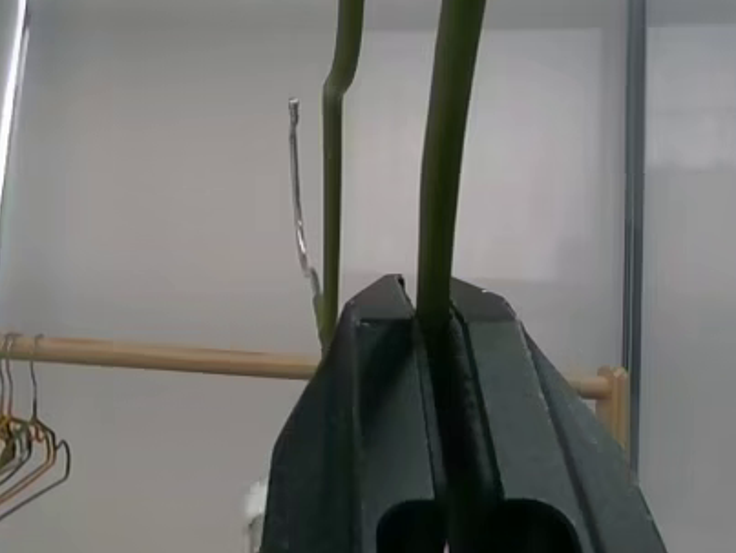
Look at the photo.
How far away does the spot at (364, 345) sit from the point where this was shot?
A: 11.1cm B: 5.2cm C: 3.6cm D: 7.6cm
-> D
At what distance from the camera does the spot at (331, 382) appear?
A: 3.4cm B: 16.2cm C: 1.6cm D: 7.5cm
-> D
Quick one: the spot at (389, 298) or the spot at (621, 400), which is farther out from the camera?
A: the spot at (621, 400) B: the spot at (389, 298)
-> A
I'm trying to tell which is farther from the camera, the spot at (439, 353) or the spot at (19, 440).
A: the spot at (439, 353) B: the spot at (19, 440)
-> B
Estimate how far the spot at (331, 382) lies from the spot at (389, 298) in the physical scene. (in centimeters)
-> 1.5cm
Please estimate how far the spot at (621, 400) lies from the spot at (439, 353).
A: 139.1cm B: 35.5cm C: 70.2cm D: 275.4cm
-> C
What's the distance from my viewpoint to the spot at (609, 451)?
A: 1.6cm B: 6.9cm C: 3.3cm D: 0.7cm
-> B
